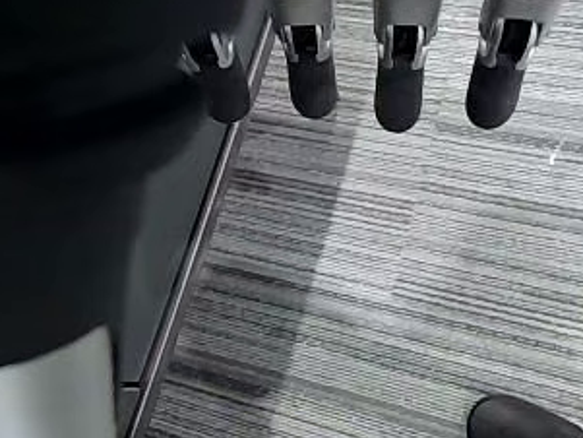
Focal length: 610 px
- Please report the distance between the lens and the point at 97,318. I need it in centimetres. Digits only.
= 7.4
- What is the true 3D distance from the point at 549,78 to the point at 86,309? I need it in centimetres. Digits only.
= 63.1
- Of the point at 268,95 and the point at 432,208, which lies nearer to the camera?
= point at 432,208
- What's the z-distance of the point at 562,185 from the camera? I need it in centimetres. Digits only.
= 57.6
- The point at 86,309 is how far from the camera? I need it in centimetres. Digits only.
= 7.1
